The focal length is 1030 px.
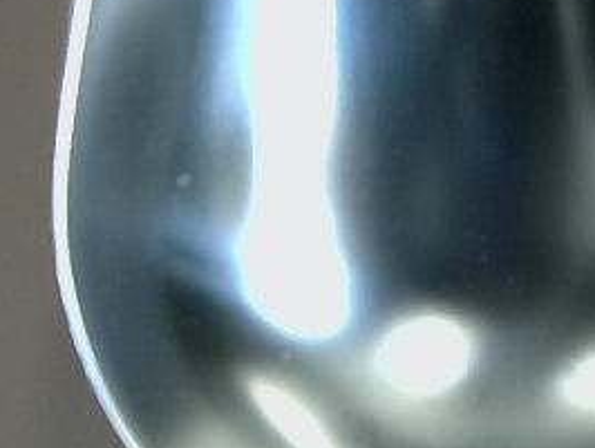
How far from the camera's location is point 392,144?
0.175m

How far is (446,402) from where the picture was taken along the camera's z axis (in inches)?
6.59

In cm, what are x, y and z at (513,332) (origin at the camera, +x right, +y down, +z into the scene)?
(3.6, 1.8, 17.0)

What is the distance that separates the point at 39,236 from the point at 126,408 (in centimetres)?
11.4

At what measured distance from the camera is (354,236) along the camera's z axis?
174mm

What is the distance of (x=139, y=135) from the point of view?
17.5 cm

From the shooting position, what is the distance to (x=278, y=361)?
17.2 centimetres

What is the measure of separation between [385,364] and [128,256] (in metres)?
0.046

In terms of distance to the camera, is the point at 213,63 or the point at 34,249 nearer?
the point at 213,63

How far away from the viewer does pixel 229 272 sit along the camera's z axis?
174mm

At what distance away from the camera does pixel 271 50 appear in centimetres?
17.6

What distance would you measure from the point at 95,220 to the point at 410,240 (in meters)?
0.052

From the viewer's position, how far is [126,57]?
0.176 metres

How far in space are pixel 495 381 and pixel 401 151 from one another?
4.2 cm

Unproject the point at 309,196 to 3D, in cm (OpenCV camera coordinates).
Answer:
(0.2, -0.5, 17.4)

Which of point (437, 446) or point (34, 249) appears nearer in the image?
point (437, 446)

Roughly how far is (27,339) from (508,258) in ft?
0.476

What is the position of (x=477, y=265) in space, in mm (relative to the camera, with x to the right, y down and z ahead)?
(30, 7, 172)

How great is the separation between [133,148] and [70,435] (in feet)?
0.393

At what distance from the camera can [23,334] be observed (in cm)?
27.1
